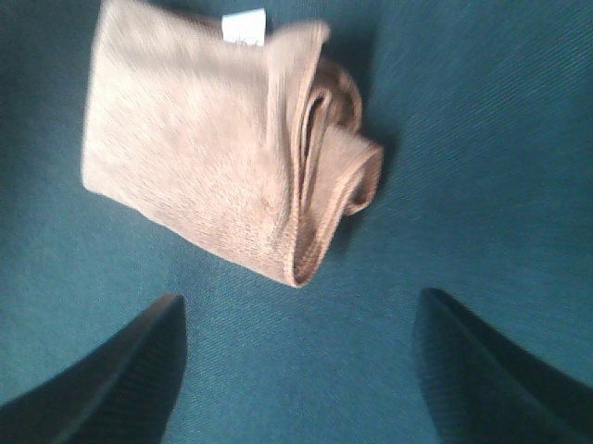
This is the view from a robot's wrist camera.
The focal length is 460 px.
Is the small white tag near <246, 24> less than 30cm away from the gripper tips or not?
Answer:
Yes.
